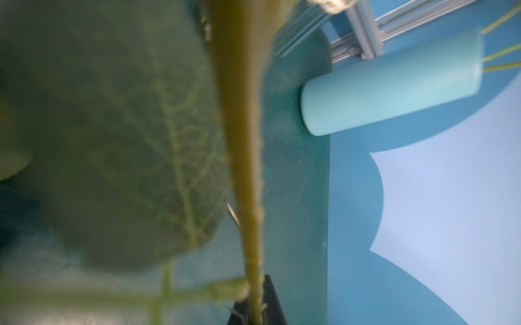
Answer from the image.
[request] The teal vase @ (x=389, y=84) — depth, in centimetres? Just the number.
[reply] 22.8
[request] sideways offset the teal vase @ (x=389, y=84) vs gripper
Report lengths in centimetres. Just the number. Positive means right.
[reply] +16.6
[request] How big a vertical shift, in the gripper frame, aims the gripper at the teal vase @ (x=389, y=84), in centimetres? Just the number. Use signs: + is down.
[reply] -8.0
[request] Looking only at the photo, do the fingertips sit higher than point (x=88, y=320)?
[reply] yes
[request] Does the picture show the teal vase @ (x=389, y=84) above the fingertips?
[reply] yes
